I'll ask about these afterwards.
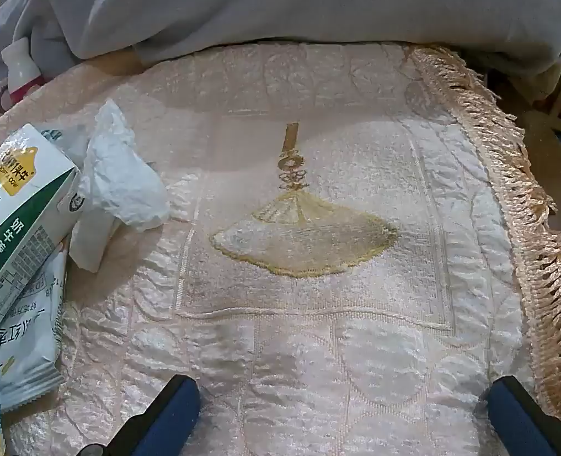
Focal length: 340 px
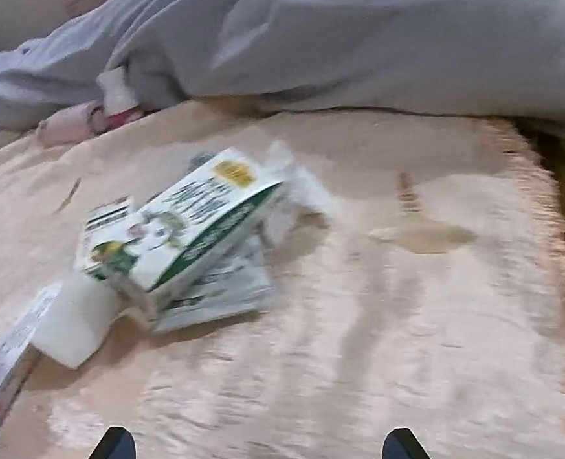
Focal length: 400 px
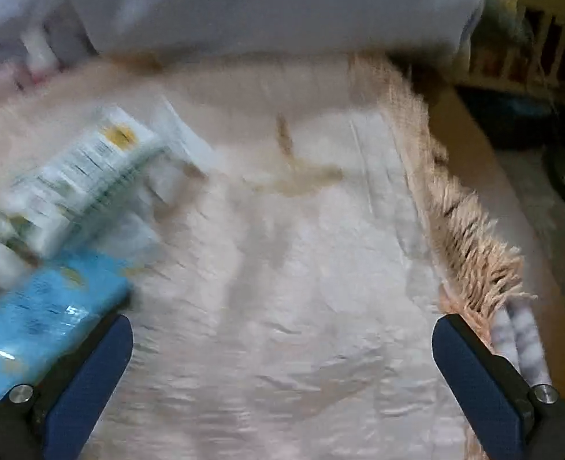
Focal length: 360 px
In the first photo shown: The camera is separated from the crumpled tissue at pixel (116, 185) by 118 mm.
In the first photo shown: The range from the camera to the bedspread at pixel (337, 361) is 90 mm.
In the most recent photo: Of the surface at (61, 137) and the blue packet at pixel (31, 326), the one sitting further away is the surface at (61, 137).
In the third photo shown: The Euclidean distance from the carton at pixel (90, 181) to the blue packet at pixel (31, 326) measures 102 mm.
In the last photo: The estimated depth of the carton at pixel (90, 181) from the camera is 203 mm.
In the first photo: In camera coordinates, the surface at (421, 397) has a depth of 78 mm.
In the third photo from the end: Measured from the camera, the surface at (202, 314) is 111 mm away.
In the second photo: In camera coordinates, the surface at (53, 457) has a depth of 162 mm.
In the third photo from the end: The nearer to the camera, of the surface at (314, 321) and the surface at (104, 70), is the surface at (314, 321).
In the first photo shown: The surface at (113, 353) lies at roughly 108 mm from the camera.
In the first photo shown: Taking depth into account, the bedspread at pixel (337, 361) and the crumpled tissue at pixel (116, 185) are 99 mm apart.
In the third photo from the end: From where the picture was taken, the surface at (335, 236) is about 119 mm away.
